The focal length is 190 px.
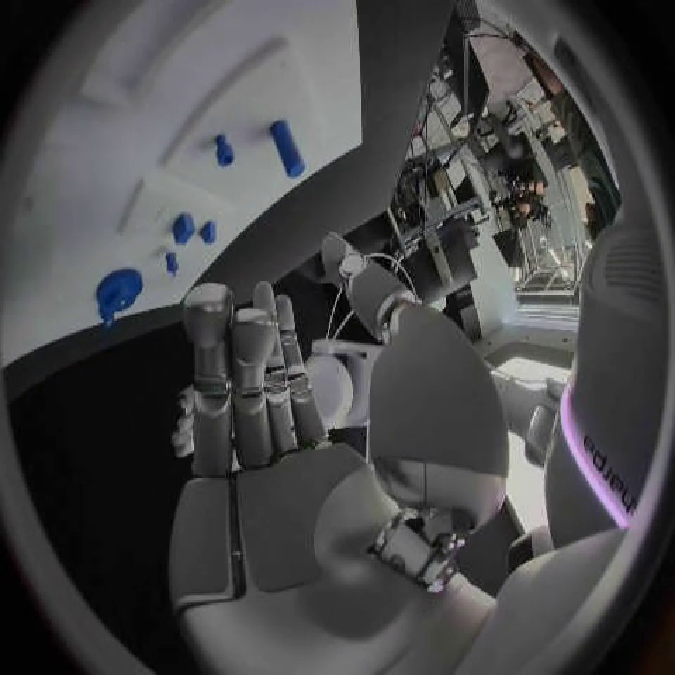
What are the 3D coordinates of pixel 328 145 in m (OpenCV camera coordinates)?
(-0.005, -0.188, 0.186)

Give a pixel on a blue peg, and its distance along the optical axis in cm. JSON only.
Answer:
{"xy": [287, 148], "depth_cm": 12.2}

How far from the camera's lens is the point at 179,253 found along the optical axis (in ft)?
0.637

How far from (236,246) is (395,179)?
36.7cm

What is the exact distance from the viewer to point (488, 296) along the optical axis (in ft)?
8.772

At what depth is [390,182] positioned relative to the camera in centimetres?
37.6

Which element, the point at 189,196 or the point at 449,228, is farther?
the point at 449,228

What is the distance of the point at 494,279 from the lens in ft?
8.370

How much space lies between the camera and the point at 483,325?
2836 mm

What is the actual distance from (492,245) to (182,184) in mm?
3837

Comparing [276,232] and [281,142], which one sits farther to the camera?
[276,232]

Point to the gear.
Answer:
(120,291)

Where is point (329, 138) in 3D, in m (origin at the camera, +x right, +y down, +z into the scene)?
(-0.004, -0.186, 0.174)

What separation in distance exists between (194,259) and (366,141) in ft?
0.943

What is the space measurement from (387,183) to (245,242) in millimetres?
330

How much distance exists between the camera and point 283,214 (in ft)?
0.965

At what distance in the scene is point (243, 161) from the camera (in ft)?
0.456

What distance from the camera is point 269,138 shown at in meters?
0.132

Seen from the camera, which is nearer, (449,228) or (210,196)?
(210,196)
